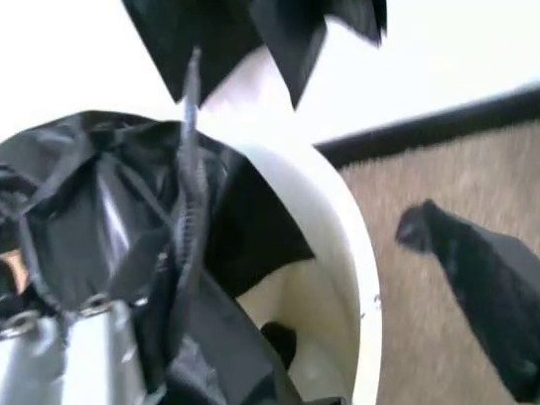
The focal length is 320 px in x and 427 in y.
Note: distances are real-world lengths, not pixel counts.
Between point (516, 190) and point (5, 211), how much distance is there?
605mm

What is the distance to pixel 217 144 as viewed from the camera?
11.15 inches

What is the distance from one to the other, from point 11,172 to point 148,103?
0.871ft

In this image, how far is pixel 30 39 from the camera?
0.445 m

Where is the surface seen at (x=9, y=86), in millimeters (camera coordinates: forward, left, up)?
(491, 385, 128)

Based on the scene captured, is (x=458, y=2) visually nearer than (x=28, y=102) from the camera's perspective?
Yes

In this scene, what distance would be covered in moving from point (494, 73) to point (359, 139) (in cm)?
20.0

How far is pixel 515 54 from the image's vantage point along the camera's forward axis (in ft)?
1.413

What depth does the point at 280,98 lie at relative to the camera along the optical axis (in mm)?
488

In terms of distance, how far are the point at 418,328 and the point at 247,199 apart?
279 mm

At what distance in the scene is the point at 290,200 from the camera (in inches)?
11.47

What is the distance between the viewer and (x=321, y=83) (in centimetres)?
47.3

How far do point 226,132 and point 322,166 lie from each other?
0.310ft

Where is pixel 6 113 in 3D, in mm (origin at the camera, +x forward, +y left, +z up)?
(522, 415, 105)

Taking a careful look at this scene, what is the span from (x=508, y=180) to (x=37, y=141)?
0.582 metres

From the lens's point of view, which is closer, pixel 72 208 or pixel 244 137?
pixel 72 208

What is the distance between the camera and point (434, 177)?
0.508 m

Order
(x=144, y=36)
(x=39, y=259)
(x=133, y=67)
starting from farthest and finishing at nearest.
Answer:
(x=133, y=67)
(x=144, y=36)
(x=39, y=259)

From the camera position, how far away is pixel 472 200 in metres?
0.471

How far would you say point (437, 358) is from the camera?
39.2 centimetres

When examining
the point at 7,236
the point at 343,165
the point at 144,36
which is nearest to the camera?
the point at 7,236

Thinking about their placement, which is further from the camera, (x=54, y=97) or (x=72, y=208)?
(x=54, y=97)

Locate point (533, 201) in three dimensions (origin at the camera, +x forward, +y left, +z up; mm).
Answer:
(442, -377, 2)
